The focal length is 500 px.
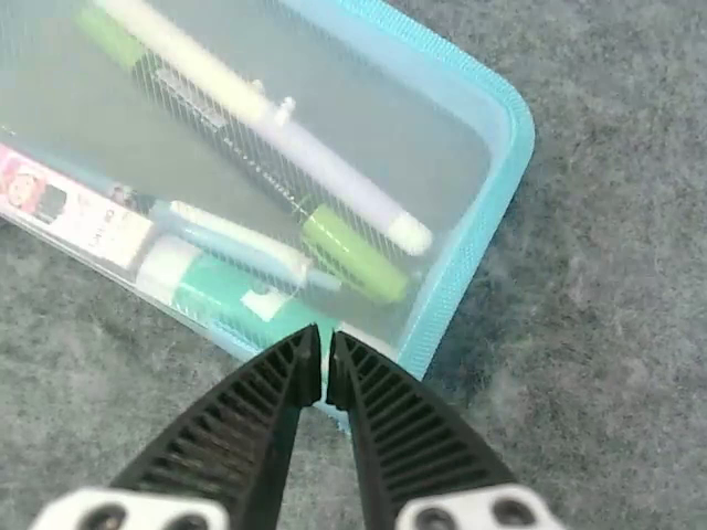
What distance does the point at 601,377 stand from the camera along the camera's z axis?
179 mm

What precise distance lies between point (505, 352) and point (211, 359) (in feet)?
0.329

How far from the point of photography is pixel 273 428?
9.4 centimetres

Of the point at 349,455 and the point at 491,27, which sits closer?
the point at 349,455

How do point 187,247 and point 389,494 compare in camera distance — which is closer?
point 389,494

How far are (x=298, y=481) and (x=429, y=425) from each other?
81mm

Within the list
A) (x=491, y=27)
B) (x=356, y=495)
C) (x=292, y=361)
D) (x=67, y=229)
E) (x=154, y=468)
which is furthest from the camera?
(x=491, y=27)

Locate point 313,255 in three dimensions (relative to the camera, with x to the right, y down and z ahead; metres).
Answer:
(-0.018, -0.004, 0.173)

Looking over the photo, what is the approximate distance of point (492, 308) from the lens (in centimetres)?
17.8

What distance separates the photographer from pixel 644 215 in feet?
0.636

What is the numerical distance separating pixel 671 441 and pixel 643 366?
2.8 centimetres

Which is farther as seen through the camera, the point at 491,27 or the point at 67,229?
the point at 491,27

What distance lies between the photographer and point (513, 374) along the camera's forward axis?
175mm

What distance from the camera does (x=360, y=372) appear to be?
4.49 inches

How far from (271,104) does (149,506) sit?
142mm

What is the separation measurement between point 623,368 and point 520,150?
8.7 cm

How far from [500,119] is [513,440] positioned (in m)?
0.114

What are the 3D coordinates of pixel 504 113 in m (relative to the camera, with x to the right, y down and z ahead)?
(0.051, -0.056, 0.182)

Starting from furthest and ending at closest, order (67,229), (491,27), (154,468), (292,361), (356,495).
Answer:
1. (491,27)
2. (356,495)
3. (67,229)
4. (292,361)
5. (154,468)

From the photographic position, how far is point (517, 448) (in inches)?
6.71

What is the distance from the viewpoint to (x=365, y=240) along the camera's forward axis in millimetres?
177

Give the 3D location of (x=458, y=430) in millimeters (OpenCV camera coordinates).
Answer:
(18, 31, 94)

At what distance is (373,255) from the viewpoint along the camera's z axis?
0.176m
